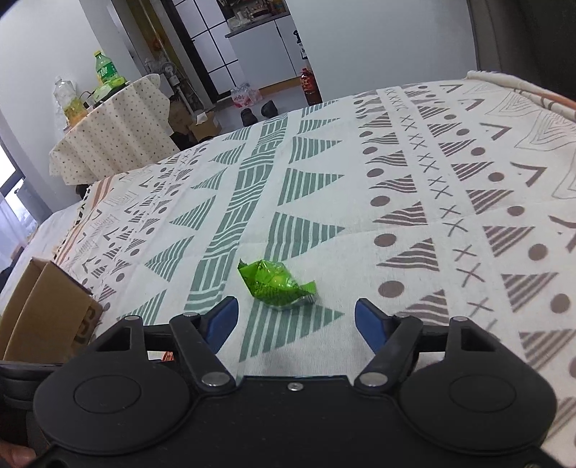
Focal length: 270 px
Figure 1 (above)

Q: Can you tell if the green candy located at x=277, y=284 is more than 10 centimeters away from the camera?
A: Yes.
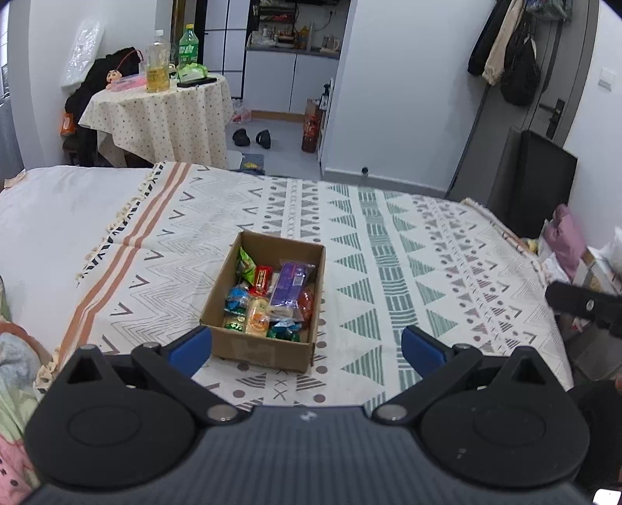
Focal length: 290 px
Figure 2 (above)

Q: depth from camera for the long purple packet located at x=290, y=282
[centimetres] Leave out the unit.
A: 47.7
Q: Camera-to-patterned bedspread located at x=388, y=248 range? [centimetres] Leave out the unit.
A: 69.2
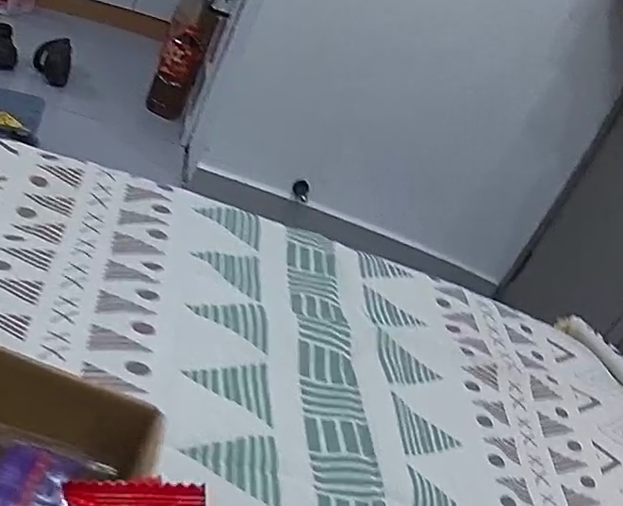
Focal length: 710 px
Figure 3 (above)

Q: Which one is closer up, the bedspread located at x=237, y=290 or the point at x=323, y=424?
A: point at x=323, y=424
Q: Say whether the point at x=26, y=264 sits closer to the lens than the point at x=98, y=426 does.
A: No.
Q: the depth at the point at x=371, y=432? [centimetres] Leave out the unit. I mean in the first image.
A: 4.0
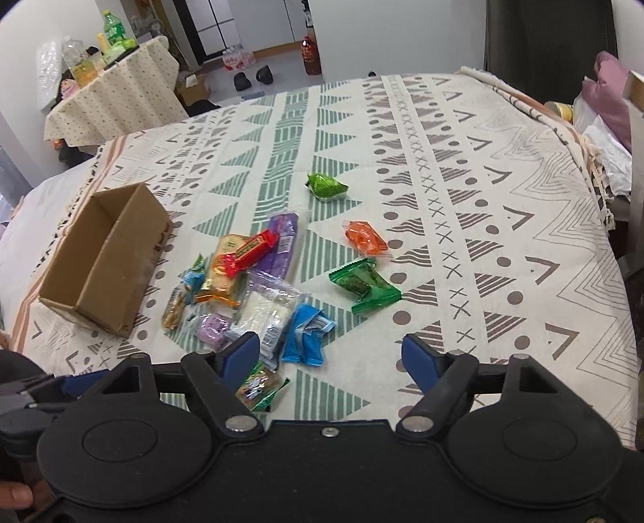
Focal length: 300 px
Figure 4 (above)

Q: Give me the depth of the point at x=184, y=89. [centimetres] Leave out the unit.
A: 175.1
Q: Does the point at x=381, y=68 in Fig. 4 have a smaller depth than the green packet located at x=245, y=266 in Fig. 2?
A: No.
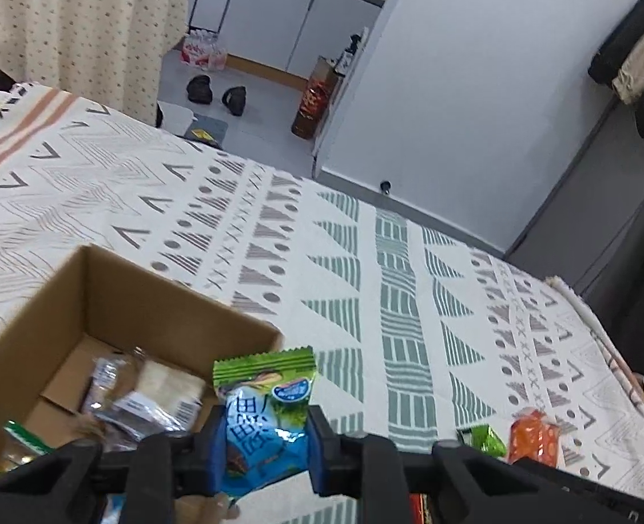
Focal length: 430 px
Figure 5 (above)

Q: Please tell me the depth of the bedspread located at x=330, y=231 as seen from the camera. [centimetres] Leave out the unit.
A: 60.4
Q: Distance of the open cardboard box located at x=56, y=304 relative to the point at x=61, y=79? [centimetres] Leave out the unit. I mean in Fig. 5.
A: 69.0
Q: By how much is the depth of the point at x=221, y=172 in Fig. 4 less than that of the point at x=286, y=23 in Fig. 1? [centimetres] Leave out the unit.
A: 140.0
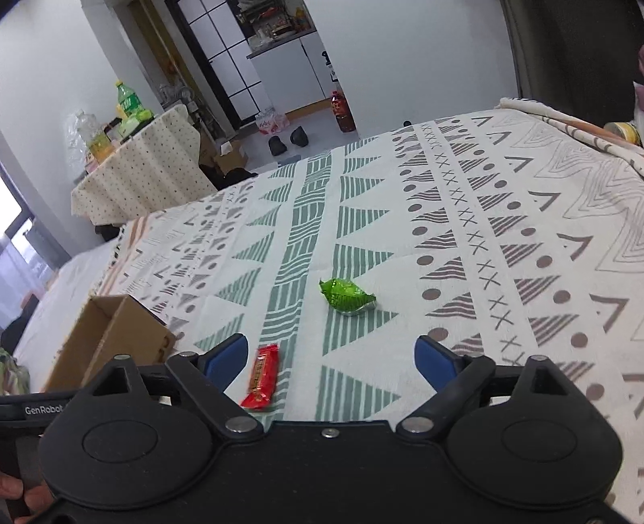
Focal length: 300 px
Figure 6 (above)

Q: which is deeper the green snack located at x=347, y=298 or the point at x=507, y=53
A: point at x=507, y=53
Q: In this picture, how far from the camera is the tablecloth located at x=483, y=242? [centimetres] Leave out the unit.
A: 29.6
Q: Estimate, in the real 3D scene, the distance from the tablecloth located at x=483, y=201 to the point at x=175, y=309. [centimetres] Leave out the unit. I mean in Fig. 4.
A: 41.7
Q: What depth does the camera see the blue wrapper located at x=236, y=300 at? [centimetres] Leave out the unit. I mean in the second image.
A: 46.4
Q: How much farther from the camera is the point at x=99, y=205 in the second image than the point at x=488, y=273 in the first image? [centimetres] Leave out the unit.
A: 52.1
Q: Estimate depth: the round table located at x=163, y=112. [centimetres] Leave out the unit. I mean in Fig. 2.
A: 79.4
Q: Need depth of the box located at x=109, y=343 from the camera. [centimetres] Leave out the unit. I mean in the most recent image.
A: 26.8
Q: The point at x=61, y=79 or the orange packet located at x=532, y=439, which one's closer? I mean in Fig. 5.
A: orange packet located at x=532, y=439
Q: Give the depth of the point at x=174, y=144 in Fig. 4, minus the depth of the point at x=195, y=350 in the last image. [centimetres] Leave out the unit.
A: 29.7
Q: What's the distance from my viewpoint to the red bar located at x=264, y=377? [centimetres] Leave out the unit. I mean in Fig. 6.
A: 26.5
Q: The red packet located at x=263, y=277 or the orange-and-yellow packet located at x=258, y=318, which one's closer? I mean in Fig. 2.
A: orange-and-yellow packet
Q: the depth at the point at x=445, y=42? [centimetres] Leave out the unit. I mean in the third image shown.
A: 164.5
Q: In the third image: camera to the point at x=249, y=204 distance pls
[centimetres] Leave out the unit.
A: 178.2
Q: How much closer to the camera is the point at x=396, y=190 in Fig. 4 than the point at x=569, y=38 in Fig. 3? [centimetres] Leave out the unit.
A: 124.8
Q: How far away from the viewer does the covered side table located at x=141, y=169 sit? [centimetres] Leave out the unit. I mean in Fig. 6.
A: 83.6
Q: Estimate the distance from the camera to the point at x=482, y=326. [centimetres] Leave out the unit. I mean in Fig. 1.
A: 13.3
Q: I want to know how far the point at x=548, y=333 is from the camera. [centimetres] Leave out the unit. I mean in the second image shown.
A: 50.8
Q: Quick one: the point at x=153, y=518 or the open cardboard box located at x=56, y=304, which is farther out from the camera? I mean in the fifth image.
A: open cardboard box located at x=56, y=304
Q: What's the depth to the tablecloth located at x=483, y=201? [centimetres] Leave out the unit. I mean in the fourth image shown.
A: 35.4
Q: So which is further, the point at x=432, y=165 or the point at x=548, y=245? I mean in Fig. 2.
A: point at x=432, y=165
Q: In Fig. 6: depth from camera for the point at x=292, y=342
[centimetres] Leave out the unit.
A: 29.8
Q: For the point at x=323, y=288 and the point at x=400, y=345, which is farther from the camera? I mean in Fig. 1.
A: point at x=323, y=288
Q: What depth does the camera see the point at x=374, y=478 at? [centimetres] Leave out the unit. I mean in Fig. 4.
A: 4.2
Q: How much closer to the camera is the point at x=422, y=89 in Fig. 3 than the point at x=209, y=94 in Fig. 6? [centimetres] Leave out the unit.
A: 114.8
